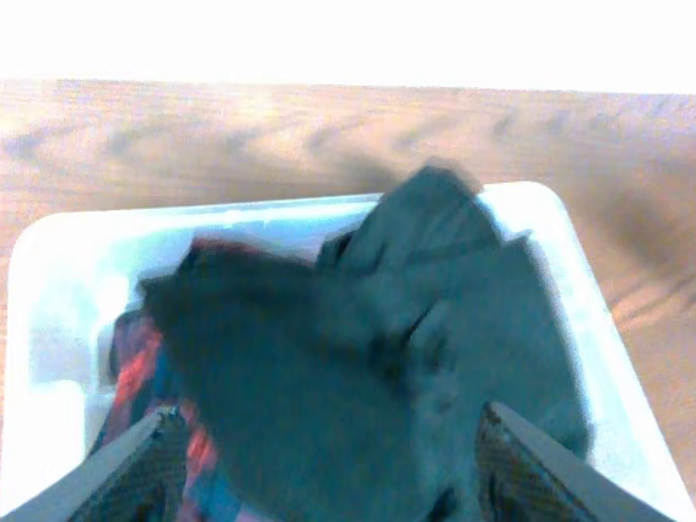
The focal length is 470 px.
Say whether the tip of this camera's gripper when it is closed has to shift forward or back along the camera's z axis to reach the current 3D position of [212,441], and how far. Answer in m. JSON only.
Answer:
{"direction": "forward", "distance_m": 0.127}

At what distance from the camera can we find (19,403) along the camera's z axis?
22.7 cm

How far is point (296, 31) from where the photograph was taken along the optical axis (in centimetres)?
49.8

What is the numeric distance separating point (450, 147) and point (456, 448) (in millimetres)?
392

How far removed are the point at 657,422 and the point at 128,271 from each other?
1.739ft

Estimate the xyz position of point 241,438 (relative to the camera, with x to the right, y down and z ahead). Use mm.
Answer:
(-52, 87, 227)

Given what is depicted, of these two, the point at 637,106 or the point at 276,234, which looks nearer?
the point at 276,234

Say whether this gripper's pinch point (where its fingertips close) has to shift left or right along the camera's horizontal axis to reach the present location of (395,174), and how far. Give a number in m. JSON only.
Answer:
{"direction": "right", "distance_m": 0.059}

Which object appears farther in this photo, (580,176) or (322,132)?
(580,176)

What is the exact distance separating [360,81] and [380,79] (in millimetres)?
28

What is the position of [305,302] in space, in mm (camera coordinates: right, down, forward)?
(-26, 24, 277)

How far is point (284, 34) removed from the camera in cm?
49.8

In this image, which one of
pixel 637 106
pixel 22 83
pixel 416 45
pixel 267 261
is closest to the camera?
pixel 267 261

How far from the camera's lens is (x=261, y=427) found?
0.233m

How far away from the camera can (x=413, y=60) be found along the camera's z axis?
57.3cm

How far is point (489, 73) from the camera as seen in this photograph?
62.0 cm

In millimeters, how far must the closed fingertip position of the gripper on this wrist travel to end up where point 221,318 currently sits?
167

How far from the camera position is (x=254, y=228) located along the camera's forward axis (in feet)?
1.067

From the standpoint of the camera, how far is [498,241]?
0.354m

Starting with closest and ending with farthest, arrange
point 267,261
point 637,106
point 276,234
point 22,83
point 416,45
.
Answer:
point 267,261
point 276,234
point 22,83
point 416,45
point 637,106

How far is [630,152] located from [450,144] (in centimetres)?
27.8

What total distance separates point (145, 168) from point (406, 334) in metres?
0.308

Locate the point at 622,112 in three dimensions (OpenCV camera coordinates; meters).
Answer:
(0.397, -0.215, 0.701)

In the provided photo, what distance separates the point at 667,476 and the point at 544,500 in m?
0.337

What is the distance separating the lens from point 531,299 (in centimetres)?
34.3

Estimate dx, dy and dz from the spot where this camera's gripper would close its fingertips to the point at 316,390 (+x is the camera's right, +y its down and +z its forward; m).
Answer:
(-0.010, 0.036, 0.157)

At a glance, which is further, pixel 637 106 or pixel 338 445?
pixel 637 106
